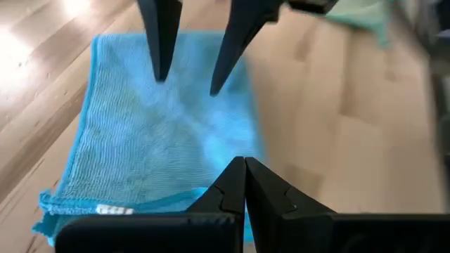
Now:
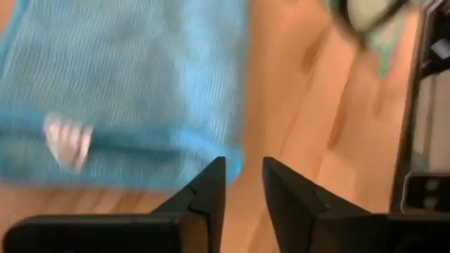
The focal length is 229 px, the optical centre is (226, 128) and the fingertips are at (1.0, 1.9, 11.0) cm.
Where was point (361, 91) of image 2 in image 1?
[365, 64]
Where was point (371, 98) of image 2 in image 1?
[379, 66]
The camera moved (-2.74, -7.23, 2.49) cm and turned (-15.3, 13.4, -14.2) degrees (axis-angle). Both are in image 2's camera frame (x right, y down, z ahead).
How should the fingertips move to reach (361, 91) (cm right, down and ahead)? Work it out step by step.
In image 1: (365, 64)
Lens distortion: small
Corrected for the turn = (365, 64) rotated by (15.3, -13.4, 14.2) degrees = (327, 34)
Disparity in y = 34 - 91 = -57 px
Pixels from centre = 34 - 128 = -94 px
Depth = (focal length * move down - pixels from centre * move ahead) / disparity = (229 * (-7.23) - (-94) * 2.49) / (-57) = (-1655.67 - (-234.06)) / (-57) = -1421.61 / (-57) = 24.9 cm
Right of the camera: about 14.8 cm
Down from the camera: about -4.2 cm
Offset = (right, down, depth) - fingertips = (14.8, -4.2, 24.9) - (1.0, 1.9, 11.0) = (13.8, -6.1, 13.9) cm
Between the fingers? no
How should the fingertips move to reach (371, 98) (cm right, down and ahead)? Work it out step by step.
In image 1: (379, 66)
Lens distortion: small
Corrected for the turn = (379, 66) rotated by (15.3, -13.4, 14.2) degrees = (337, 41)
Disparity in y = 41 - 98 = -57 px
Pixels from centre = 41 - 128 = -87 px
Depth = (focal length * move down - pixels from centre * move ahead) / disparity = (229 * (-7.23) - (-87) * 2.49) / (-57) = (-1655.67 - (-216.63)) / (-57) = -1439.04 / (-57) = 25.2 cm
Right of the camera: about 16.1 cm
Down from the camera: about -3.4 cm
Offset = (right, down, depth) - fingertips = (16.1, -3.4, 25.2) - (1.0, 1.9, 11.0) = (15.1, -5.3, 14.2) cm
Between the fingers? no
